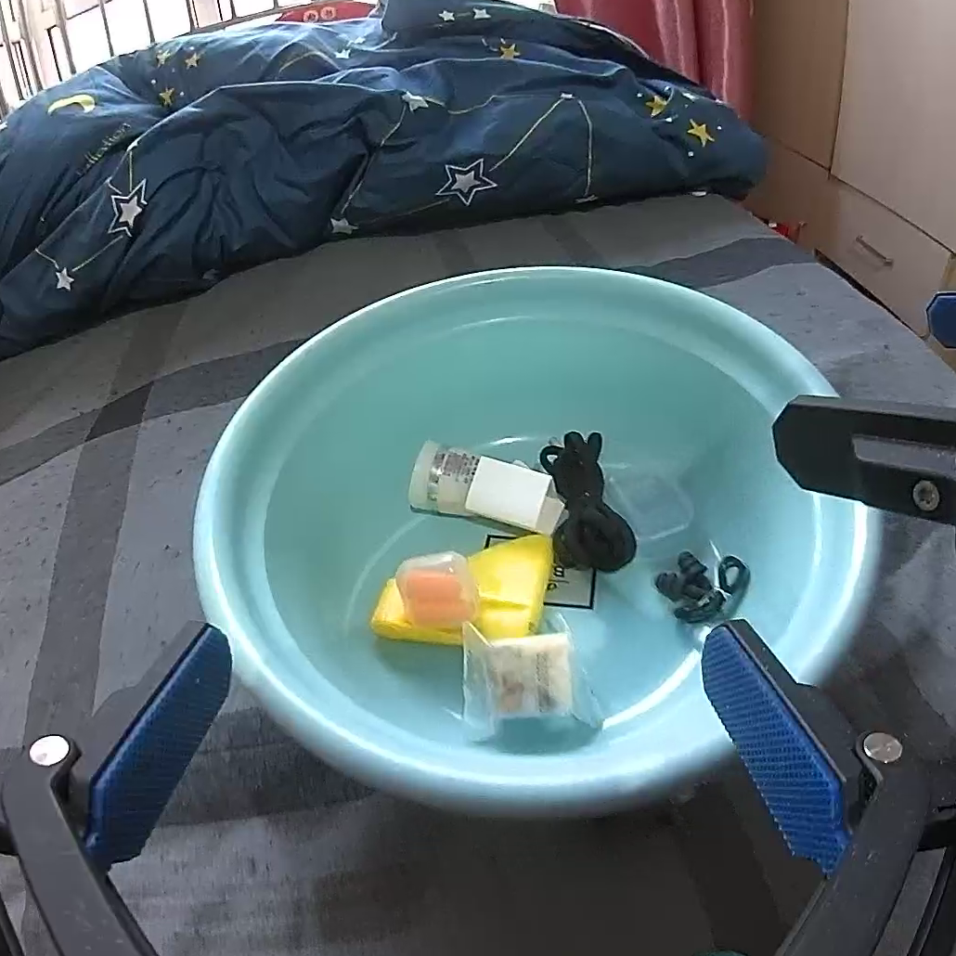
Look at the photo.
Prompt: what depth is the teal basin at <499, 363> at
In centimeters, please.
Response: Its depth is about 31.8 cm.

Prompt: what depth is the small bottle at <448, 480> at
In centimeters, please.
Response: Its depth is about 29.2 cm.

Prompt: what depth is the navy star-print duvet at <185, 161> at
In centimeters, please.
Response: Its depth is about 44.5 cm.

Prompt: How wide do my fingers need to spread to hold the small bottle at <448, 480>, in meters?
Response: About 0.030 m across.

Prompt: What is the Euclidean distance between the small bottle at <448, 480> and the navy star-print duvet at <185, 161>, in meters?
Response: approx 0.422 m

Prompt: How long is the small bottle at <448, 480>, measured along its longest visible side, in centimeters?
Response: About 7.9 cm, I think.

